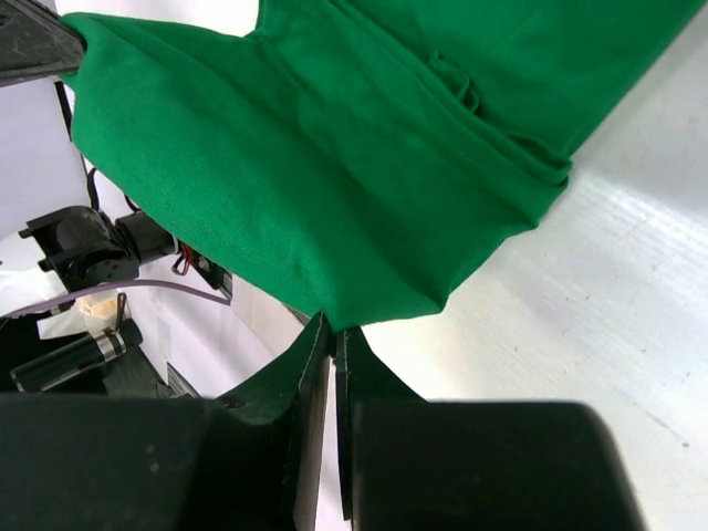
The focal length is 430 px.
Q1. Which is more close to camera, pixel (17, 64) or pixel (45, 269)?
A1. pixel (17, 64)

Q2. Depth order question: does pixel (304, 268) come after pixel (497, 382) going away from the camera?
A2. no

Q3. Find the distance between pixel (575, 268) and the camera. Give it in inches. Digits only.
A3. 8.4

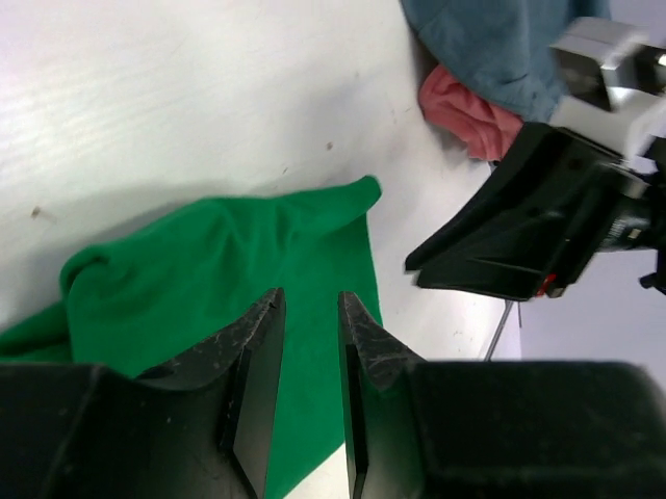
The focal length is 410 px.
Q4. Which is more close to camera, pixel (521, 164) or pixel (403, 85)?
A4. pixel (521, 164)

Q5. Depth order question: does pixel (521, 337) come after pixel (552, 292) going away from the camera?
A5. yes

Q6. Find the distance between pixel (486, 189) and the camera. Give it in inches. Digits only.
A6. 10.5

